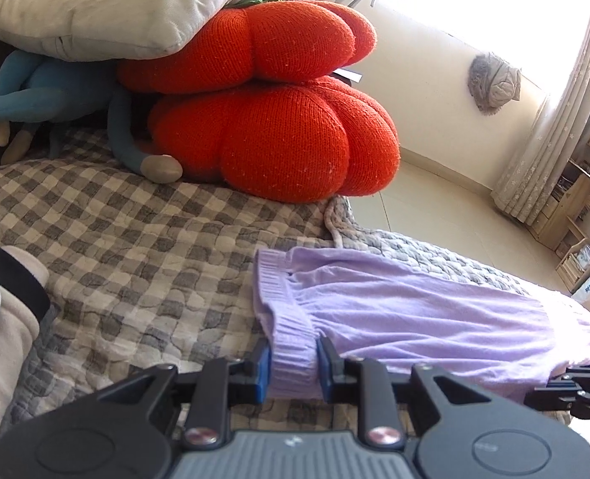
Of pixel (107, 80) and pixel (132, 208), the more distant from the viewpoint is pixel (107, 80).
Of pixel (371, 384) and pixel (320, 57), the one farther from the camera is pixel (320, 57).
Straight-line distance, pixel (320, 57) to pixel (132, 208): 25 centimeters.
The Euclidean distance from pixel (371, 384) to pixel (122, 143) measures 39 centimeters.
The depth of pixel (403, 110) is 192 centimeters.
Pixel (274, 135) is at a depth of 30 centimeters.
Pixel (122, 143) appears at a camera distance of 34 centimeters.
